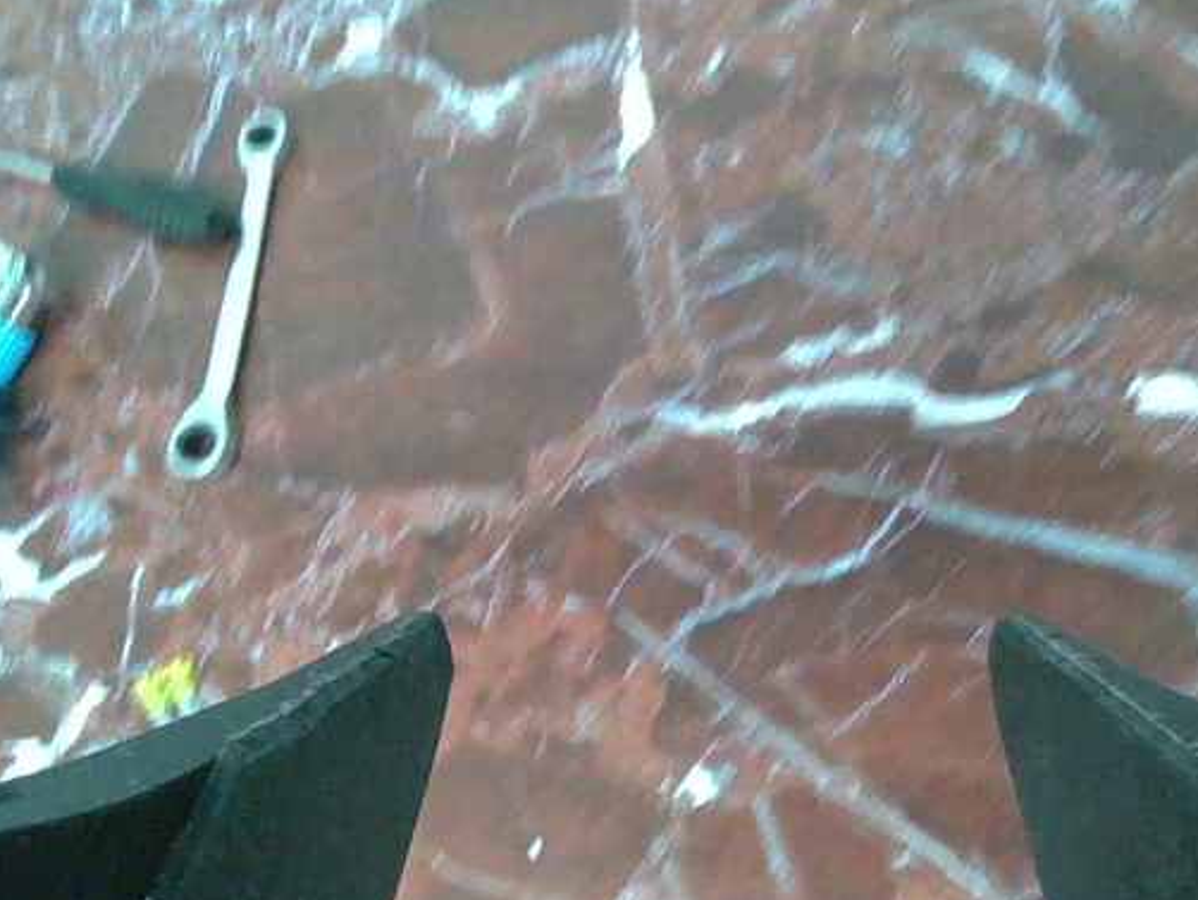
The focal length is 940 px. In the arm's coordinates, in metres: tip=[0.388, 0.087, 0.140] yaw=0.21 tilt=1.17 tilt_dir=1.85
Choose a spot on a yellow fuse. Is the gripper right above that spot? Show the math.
Yellow fuse: pixel (170, 688)
Spot straight below the gripper: (777, 705)
Error right in the image ≈ -0.195 m
Error up in the image ≈ 0.007 m
Image right, in the arm's axes = (cos(yaw), sin(yaw)) = (cos(0.21), sin(0.21)) = (0.978, 0.208)
Image up, in the arm's axes = (-sin(yaw), cos(yaw)) = (-0.208, 0.978)
Move = error right × image right + error up × image up = -0.195 × (0.978, 0.208) + 0.007 × (-0.208, 0.978) = (-0.192, -0.034) m
Goal = tip + move = (0.388, 0.087) + (-0.192, -0.034) = (0.196, 0.053) m
Length of the move = √((-0.192)² + (-0.034)²) = 0.195 m
Lined up (within 0.02 m)? 0.195 ≥ 0.02, so no
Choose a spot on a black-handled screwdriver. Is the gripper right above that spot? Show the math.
Black-handled screwdriver: pixel (175, 211)
Spot straight below the gripper: (777, 705)
Error right in the image ≈ -0.209 m
Error up in the image ≈ 0.173 m
Image right, in the arm's axes = (cos(yaw), sin(yaw)) = (cos(0.21), sin(0.21)) = (0.978, 0.208)
Image up, in the arm's axes = (-sin(yaw), cos(yaw)) = (-0.208, 0.978)
Move = error right × image right + error up × image up = -0.209 × (0.978, 0.208) + 0.173 × (-0.208, 0.978) = (-0.240, 0.126) m
Goal = tip + move = (0.388, 0.087) + (-0.240, 0.126) = (0.148, 0.213) m
Length of the move = √((-0.240)² + 0.126²) = 0.271 m
Lined up (within 0.02 m)? 0.271 ≥ 0.02, so no
